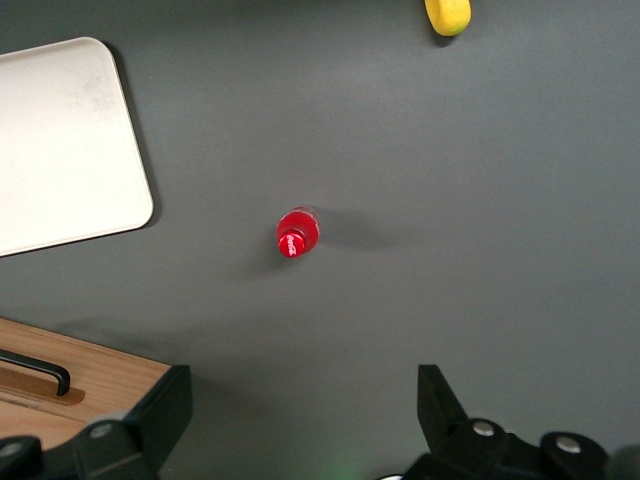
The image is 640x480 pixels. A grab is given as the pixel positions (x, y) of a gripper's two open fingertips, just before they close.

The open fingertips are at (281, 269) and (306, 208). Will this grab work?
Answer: Yes

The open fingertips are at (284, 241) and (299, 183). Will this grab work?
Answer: No

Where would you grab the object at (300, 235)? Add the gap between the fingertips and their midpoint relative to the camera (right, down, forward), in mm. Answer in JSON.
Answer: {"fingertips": [[292, 207], [301, 268]], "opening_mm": 70, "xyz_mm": [-31, -2, 433]}

